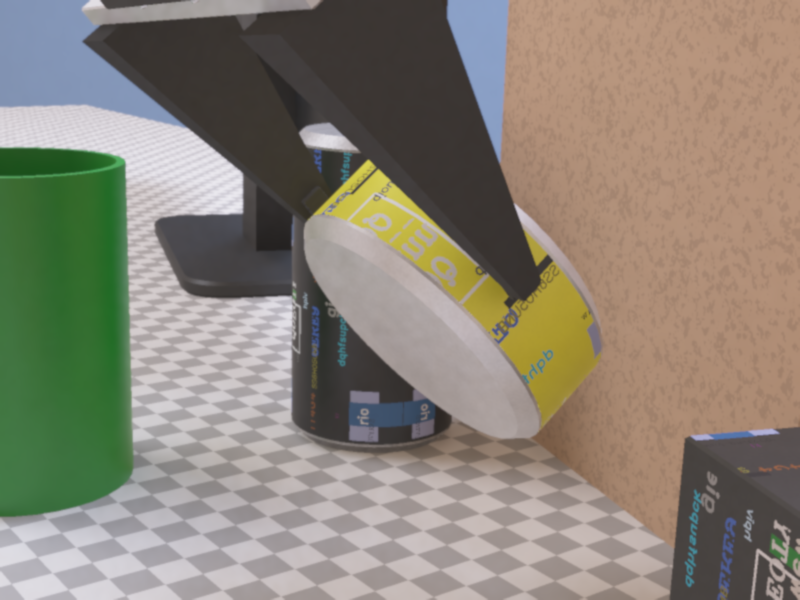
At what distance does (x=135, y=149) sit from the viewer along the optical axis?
1313 mm

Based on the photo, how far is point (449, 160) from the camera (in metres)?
0.257

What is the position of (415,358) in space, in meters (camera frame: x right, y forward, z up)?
(0.004, 0.335, -0.016)

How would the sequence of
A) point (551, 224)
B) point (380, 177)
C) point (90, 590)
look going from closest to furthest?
point (380, 177), point (90, 590), point (551, 224)

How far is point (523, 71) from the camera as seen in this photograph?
1.558 ft

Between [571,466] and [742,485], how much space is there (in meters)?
0.212

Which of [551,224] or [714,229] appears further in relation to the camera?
[551,224]

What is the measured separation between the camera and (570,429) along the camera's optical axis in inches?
17.92

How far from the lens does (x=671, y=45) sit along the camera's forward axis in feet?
1.237

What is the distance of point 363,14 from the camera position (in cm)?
23.4

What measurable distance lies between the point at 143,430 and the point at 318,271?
6.88 inches

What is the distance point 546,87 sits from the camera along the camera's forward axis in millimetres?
457

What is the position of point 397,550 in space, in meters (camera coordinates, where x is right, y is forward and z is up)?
(-0.001, 0.385, -0.081)

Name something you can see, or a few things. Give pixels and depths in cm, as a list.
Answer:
- can (453,309): 28.8 cm

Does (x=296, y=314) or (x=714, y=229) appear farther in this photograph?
(x=296, y=314)

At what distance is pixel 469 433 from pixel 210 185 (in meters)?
0.650

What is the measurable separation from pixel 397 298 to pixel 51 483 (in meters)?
0.165

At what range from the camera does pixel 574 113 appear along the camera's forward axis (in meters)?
0.438
